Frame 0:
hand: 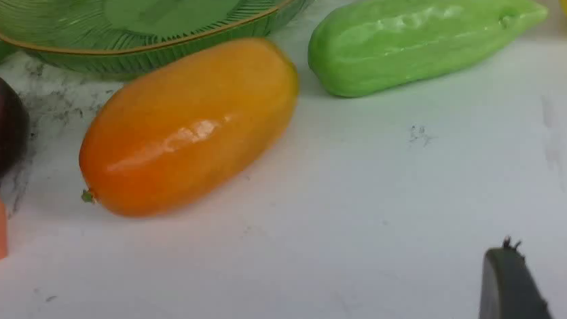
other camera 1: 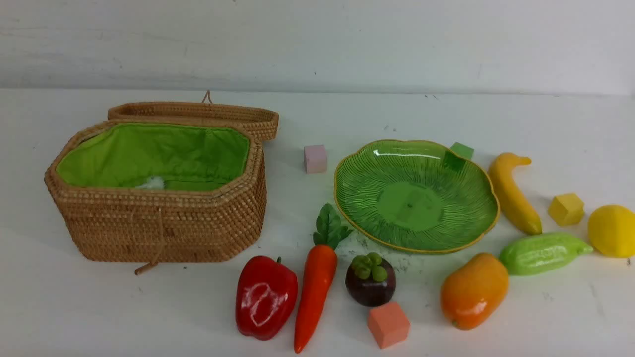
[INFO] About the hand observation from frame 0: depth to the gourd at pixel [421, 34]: 12.2 in
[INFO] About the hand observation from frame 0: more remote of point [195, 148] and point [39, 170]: point [39, 170]
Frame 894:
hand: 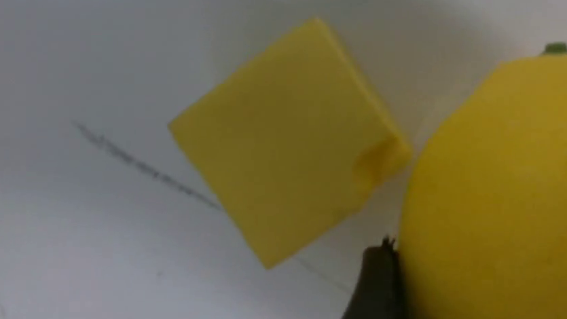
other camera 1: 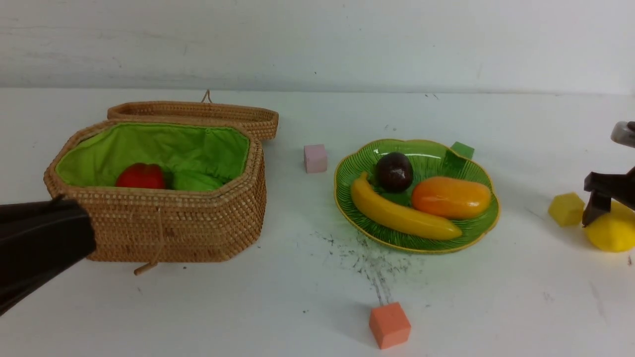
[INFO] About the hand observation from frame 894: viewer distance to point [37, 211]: 6.5 in
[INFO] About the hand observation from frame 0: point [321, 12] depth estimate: 16.0 in
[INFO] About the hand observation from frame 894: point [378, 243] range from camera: 5.9 in
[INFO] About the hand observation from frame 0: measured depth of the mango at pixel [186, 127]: 10.5 in
